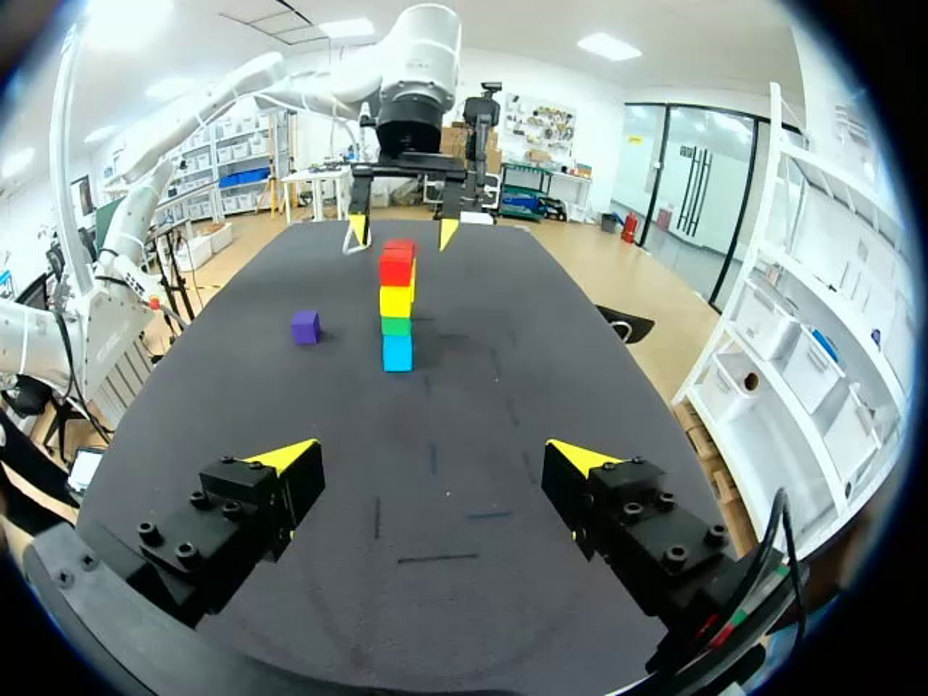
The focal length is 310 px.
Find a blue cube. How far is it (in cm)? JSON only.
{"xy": [398, 347], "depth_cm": 32.3}
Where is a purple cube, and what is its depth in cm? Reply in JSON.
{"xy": [305, 325], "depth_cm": 34.3}
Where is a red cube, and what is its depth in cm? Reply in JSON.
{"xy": [395, 260], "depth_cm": 29.0}
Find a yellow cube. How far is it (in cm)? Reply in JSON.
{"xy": [395, 297], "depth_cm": 30.3}
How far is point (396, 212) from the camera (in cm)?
382.4
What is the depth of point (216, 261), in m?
2.400
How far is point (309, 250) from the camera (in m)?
0.608
